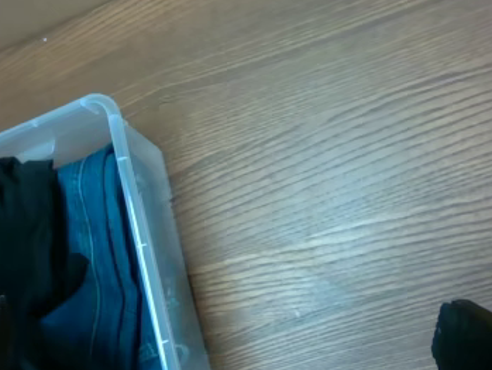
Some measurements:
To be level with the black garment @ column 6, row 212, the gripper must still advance 323 mm.
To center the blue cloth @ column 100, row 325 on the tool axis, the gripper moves 122 mm to the left and 266 mm down.
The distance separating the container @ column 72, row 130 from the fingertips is 408 mm.
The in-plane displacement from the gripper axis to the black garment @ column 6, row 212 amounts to 222 mm to the left and 174 mm down.
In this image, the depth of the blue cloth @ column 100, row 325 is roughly 447 mm.
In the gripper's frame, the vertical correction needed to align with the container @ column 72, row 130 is 100 mm down.
